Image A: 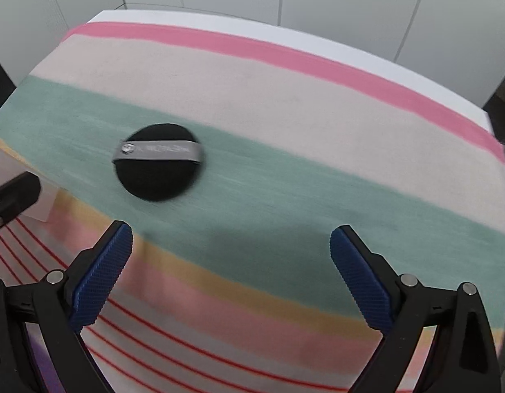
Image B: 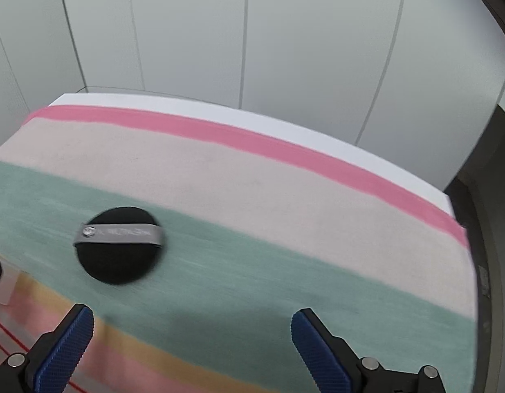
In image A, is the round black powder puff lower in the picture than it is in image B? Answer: no
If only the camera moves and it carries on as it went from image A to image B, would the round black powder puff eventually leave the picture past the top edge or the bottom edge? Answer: the bottom edge
